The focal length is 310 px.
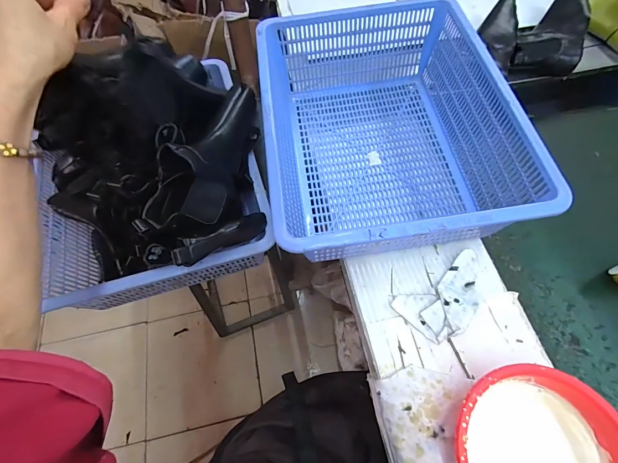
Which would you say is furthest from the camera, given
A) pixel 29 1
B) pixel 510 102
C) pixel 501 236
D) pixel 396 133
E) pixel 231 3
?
pixel 396 133

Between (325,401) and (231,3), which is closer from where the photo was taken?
(231,3)

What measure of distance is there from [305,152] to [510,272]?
1.416ft

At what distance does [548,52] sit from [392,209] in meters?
0.537

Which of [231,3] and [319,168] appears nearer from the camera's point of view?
[231,3]

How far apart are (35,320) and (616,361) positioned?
75.2cm

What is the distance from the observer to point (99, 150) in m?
0.403

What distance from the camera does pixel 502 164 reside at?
18.45 inches

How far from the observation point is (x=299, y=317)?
1.234 metres

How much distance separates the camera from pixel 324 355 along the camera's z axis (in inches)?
47.13

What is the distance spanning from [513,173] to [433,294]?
0.697 ft

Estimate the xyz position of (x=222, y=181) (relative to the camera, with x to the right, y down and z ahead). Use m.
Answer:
(-0.124, -0.071, 0.453)

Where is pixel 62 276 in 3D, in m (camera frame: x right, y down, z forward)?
(-0.403, 0.073, 0.519)

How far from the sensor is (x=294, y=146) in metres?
0.627

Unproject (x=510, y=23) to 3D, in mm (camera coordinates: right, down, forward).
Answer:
(461, -473, 703)

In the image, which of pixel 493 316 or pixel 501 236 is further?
pixel 501 236

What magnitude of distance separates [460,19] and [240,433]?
30.39 inches

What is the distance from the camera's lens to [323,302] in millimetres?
1277

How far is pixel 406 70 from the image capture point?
2.255 feet

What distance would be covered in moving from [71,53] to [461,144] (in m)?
0.568

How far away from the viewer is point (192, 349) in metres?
1.197

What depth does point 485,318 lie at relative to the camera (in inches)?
17.94

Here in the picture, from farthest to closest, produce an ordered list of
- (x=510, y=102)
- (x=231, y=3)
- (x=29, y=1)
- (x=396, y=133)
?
1. (x=396, y=133)
2. (x=510, y=102)
3. (x=231, y=3)
4. (x=29, y=1)
